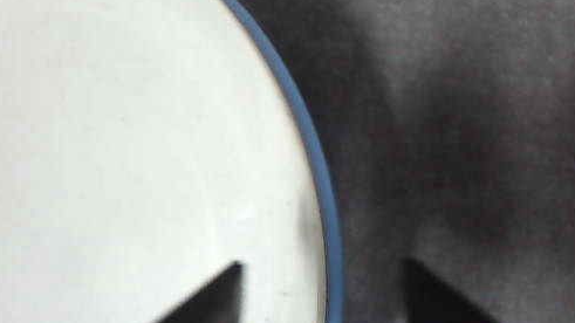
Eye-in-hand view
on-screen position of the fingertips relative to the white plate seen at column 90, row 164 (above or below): Below
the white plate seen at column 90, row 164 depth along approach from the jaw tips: 5 cm
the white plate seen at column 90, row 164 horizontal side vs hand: Left
